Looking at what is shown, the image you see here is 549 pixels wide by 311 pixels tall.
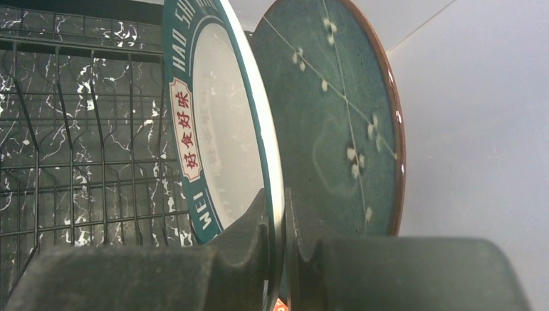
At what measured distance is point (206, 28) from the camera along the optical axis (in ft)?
0.62

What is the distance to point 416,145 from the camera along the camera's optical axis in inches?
23.91

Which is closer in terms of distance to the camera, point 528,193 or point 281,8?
point 281,8

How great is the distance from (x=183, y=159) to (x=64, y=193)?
249mm

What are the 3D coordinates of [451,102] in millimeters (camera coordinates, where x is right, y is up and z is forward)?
(319, 95, 544)

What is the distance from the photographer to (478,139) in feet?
1.62

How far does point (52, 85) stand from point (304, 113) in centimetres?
40.4

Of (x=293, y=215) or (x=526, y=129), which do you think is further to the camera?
(x=526, y=129)

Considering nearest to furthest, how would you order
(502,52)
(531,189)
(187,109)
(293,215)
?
(293,215) < (187,109) < (531,189) < (502,52)

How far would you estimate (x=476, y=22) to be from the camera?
50.9cm

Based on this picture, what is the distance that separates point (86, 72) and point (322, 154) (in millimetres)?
422

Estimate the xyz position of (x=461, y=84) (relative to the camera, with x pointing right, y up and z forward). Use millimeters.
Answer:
(329, 125, 528)

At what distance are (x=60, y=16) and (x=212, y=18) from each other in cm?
42.1

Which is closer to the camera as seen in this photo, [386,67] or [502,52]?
[386,67]

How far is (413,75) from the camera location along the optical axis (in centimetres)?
62.8

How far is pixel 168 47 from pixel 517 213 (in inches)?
19.93

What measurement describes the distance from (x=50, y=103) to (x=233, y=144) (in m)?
0.35

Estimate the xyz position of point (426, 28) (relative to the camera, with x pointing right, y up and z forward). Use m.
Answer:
(0.303, 0.254, 0.603)

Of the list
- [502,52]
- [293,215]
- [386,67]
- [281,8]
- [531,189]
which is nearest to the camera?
[293,215]

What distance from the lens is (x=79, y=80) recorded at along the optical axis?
17.83 inches

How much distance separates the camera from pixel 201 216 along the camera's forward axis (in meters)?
0.25

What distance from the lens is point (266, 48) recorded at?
245mm

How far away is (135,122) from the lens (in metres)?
0.47
